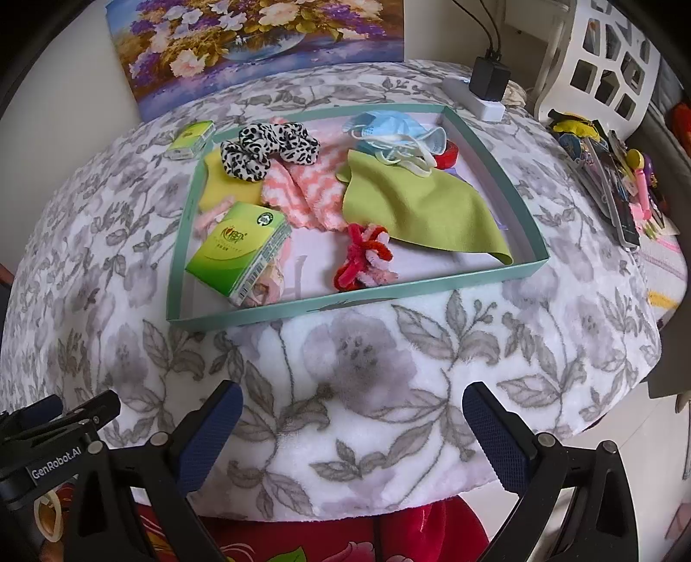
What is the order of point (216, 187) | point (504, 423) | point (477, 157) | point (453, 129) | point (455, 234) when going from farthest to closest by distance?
point (453, 129), point (477, 157), point (216, 187), point (455, 234), point (504, 423)

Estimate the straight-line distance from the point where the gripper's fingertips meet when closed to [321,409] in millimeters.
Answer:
48

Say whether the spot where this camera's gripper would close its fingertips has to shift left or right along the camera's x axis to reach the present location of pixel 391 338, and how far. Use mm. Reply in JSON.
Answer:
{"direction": "right", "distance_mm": 27}

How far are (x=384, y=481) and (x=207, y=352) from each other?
0.508ft

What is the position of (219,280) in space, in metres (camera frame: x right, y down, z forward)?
(-0.078, -0.014, 0.145)

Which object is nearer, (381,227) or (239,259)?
(239,259)

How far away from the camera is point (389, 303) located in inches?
7.39

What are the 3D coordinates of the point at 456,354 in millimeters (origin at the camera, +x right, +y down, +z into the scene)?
(73, 34, 171)

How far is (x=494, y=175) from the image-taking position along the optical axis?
212mm

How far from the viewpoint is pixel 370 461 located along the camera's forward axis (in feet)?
0.478

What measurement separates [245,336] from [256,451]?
0.270 feet

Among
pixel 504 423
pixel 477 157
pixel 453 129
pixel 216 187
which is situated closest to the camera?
pixel 504 423

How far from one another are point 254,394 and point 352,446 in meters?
0.073

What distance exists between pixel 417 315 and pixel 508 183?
15.7 centimetres

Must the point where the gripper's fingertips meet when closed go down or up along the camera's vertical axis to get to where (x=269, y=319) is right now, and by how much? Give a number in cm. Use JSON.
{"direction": "up", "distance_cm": 2.6}

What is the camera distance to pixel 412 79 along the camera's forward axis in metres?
0.333

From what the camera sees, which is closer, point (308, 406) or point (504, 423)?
point (504, 423)

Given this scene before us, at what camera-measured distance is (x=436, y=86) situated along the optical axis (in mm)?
325

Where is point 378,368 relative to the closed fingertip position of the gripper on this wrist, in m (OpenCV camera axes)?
(0.018, 0.006, 0.041)

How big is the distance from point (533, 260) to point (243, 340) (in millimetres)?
240

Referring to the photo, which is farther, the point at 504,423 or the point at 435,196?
the point at 435,196

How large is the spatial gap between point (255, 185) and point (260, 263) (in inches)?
3.41

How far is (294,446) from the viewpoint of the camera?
151 millimetres

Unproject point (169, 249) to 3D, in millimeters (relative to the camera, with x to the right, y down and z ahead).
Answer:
(-181, -55, 216)

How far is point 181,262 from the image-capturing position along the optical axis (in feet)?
0.607

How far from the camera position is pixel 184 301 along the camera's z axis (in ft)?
0.600

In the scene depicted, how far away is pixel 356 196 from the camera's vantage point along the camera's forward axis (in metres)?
0.190
